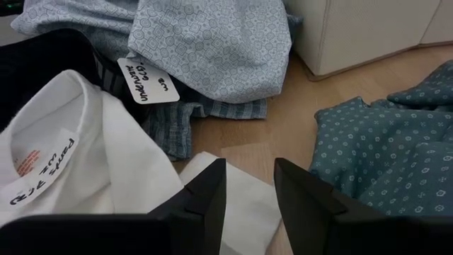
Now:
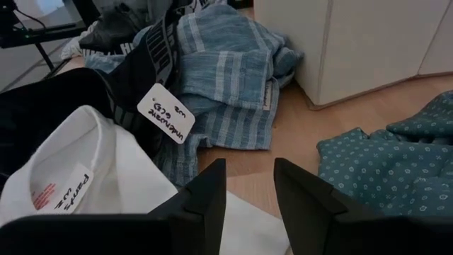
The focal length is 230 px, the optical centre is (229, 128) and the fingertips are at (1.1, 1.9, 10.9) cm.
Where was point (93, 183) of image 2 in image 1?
[79, 147]
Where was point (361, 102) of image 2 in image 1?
[361, 72]
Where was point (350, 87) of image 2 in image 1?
[352, 56]
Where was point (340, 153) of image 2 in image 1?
[339, 121]
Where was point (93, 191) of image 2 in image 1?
[79, 155]
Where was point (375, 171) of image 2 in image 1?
[375, 138]
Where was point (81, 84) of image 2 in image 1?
[65, 46]
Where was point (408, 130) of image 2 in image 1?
[410, 99]
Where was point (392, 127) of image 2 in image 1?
[393, 96]
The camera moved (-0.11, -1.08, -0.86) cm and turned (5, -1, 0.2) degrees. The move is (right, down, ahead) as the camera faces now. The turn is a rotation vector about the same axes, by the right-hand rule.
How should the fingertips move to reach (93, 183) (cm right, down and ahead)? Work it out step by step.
In image 1: (79, 147)
Lens distortion: small, but the parallax is too slight for a reliable depth
Estimated depth: about 14.8 cm
Right of the camera = (x - centre x) * depth / focal length = (93 - 229) * 14.8 / 230 = -8.8 cm
Down from the camera = (y - centre y) * depth / focal length = (183 - 128) * 14.8 / 230 = 3.5 cm
From the fingertips = (right, down, depth) - fingertips = (-8.8, 3.5, 14.8) - (1.1, 1.9, 10.9) = (-9.9, 1.6, 3.9) cm
If I closed now, would that point be between the fingertips? no
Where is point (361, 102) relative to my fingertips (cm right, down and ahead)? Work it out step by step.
In image 1: (361, 72)
Lens distortion: small
Corrected for the turn = (361, 72) rotated by (-5, 1, -0.2) degrees = (364, 92)
Disparity in y = 92 - 102 = -10 px
Pixels from centre = 92 - 128 = -36 px
Depth = (focal length * move down - pixels from centre * move ahead) / disparity = (230 * (-1.08) - (-36) * (-0.86)) / (-10) = (-248.4 - 30.96) / (-10) = -279.36 / (-10) = 27.9 cm
Right of the camera: about 16.2 cm
Down from the camera: about -3.2 cm
From the fingertips = (right, down, depth) - fingertips = (16.2, -3.2, 27.9) - (1.1, 1.9, 10.9) = (15.1, -5.1, 17.0) cm
If I closed now, would that point be between the fingertips? no
